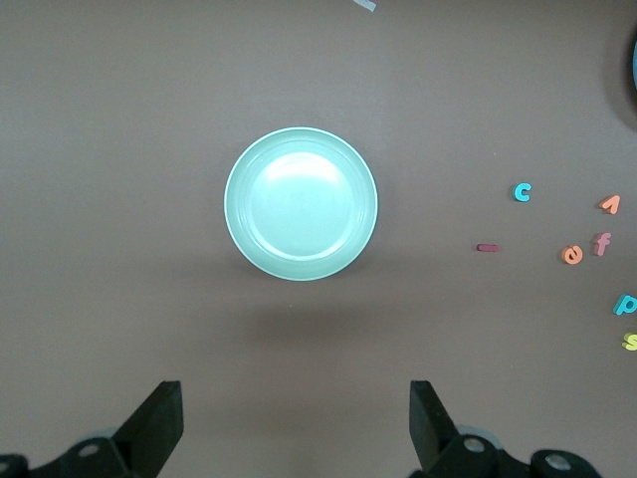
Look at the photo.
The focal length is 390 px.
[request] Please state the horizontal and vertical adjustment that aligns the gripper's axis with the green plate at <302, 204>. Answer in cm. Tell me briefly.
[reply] Shift 1.6 cm to the left and 8.3 cm up.
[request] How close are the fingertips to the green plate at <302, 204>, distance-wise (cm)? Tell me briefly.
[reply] That's about 37.1 cm.
